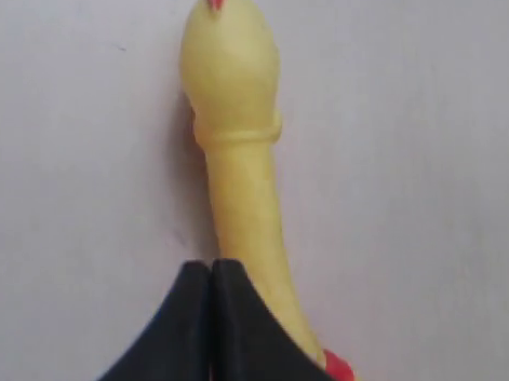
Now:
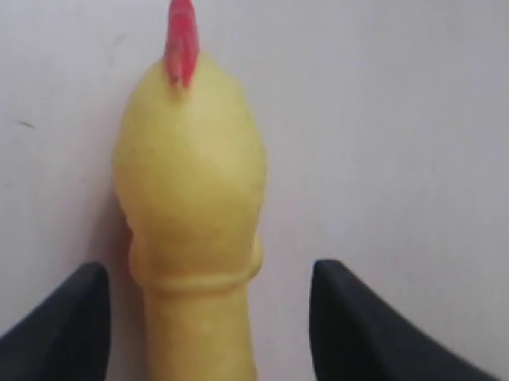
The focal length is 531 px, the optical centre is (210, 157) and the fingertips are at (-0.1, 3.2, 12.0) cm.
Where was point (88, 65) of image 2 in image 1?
[157, 4]
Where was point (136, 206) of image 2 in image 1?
[194, 90]
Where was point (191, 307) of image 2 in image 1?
[233, 151]
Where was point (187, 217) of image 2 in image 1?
[225, 92]
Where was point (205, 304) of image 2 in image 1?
[241, 149]
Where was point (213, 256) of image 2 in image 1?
[243, 118]
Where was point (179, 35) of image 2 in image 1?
out of view
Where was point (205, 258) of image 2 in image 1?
[239, 120]
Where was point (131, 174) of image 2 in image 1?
[188, 69]
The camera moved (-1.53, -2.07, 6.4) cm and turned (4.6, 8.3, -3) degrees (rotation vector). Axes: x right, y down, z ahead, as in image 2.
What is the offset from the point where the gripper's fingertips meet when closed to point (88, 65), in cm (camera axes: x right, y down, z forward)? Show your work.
Same point in image 1: (157, 4)
Lens distortion: small
With the camera's turn undone = (157, 4) rotated by (-4.6, -8.3, 3) degrees = (87, 42)
Shift in y = 42 − 65 = -23 px
Pixels from centre = 42 − 157 = -115 px
Depth = (focal length × move down − pixels from centre × move ahead) ÷ shift = (531 × (-2.07) − (-115) × 6.4) ÷ (-23) = (-1099.17 − (-736)) ÷ (-23) = -363.17 ÷ (-23) = 15.8 cm
Right of the camera = (x − centre x) × depth ÷ focal length = (88 − 210) × 15.8 ÷ 531 = -3.6 cm
Down from the camera = (y − centre y) × depth ÷ focal length = (65 − 157) × 15.8 ÷ 531 = -2.7 cm
From the fingertips = (right, down, depth) − fingertips = (-3.6, -2.7, 15.8) − (-0.1, 3.2, 12.0) = (-3.5, -5.9, 3.8) cm
Would closing now pinch that exact spot? no
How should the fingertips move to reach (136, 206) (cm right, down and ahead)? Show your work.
Same point in image 1: (194, 90)
Lens distortion: small
With the camera's turn undone = (194, 90) rotated by (-4.6, -8.3, 3) degrees = (119, 130)
Shift in y = 130 − 206 = -76 px
Pixels from centre = 130 − 157 = -27 px
Depth = (focal length × move down − pixels from centre × move ahead) ÷ shift = (531 × (-2.07) − (-27) × 6.4) ÷ (-76) = (-1099.17 − (-172.8)) ÷ (-76) = -926.37 ÷ (-76) = 12.2 cm
Right of the camera = (x − centre x) × depth ÷ focal length = (136 − 210) × 12.2 ÷ 531 = -1.7 cm
Down from the camera = (y − centre y) × depth ÷ focal length = (206 − 157) × 12.2 ÷ 531 = 1.1 cm
From the fingertips = (right, down, depth) − fingertips = (-1.7, 1.1, 12.2) − (-0.1, 3.2, 12.0) = (-1.6, -2.1, 0.2) cm
Would closing now pinch that exact spot? no
